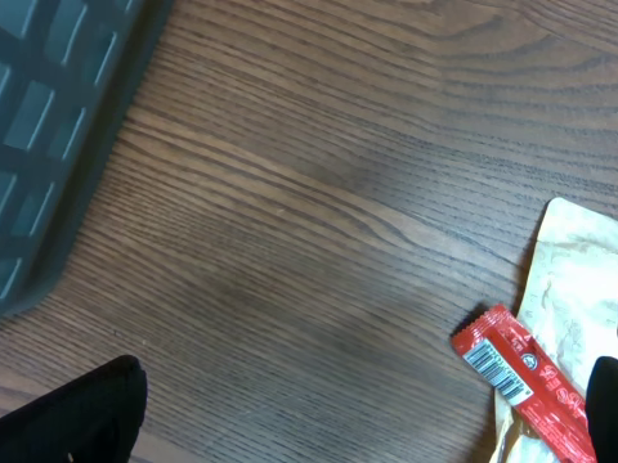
Right now, the red stick packet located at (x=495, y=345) is 131mm from the gripper tips.
